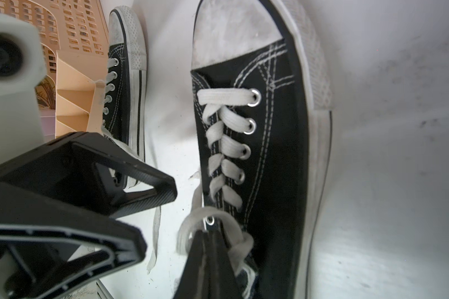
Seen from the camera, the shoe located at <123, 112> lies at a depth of 27 cm.
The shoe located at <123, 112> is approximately 5 cm in width.
